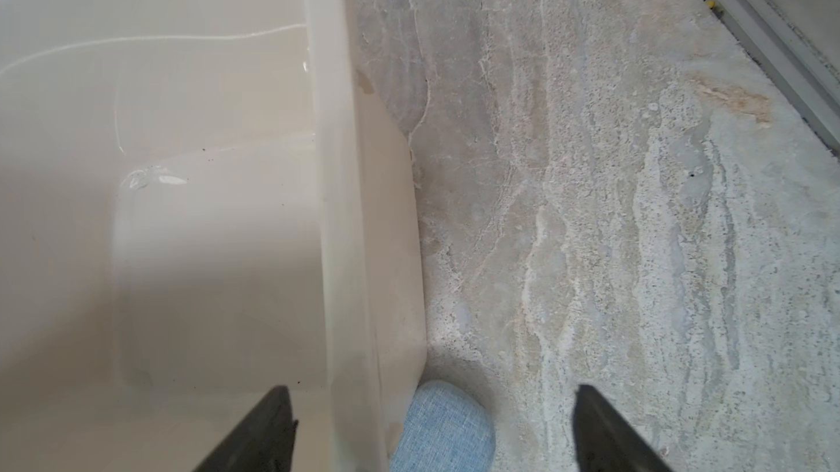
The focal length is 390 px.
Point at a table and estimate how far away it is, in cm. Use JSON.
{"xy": [640, 174], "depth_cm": 26.7}
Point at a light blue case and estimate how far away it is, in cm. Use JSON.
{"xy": [443, 437], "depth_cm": 24.3}
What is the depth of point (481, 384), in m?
0.259
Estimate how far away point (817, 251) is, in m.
0.232
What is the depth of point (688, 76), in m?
0.276
